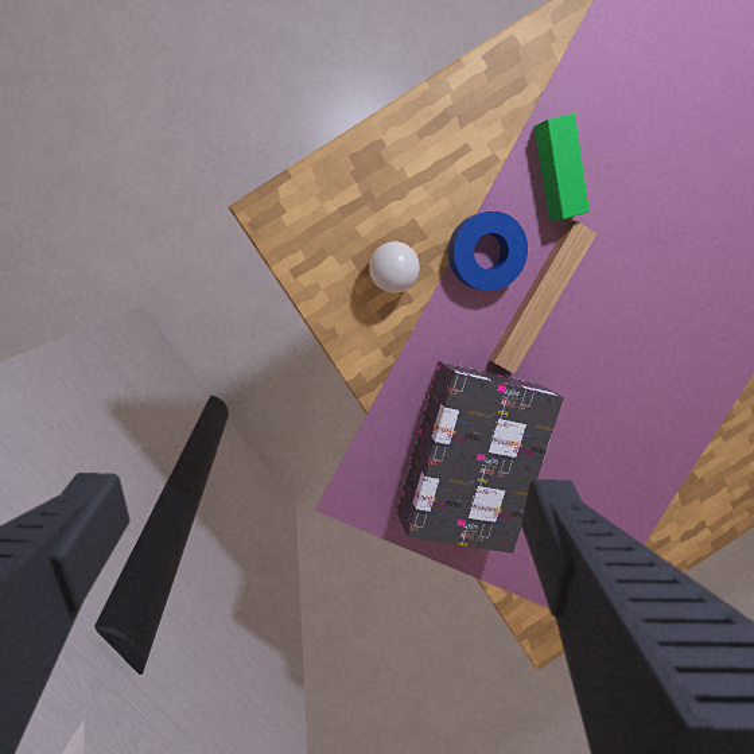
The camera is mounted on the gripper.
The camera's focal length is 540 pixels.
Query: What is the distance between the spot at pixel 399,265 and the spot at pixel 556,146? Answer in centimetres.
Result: 17 cm
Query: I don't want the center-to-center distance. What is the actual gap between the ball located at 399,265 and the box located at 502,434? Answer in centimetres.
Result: 8 cm
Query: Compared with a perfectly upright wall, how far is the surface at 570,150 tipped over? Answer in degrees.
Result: 90°
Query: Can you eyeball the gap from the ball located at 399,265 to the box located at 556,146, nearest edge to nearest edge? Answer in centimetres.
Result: 13 cm
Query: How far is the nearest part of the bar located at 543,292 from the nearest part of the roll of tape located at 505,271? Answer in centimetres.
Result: 2 cm
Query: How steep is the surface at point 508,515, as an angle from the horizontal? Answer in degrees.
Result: 0°
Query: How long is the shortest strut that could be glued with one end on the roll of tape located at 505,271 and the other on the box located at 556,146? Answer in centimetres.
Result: 3 cm
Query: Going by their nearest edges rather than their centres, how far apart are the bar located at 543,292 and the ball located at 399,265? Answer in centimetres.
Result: 11 cm
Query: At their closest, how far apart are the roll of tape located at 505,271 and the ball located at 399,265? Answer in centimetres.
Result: 3 cm
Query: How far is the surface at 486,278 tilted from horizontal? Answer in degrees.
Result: 0°
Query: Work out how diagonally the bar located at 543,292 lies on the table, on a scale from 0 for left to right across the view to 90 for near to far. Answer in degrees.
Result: 61°
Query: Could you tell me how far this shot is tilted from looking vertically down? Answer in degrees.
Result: 16°
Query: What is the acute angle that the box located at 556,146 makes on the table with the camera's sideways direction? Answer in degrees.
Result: 75°
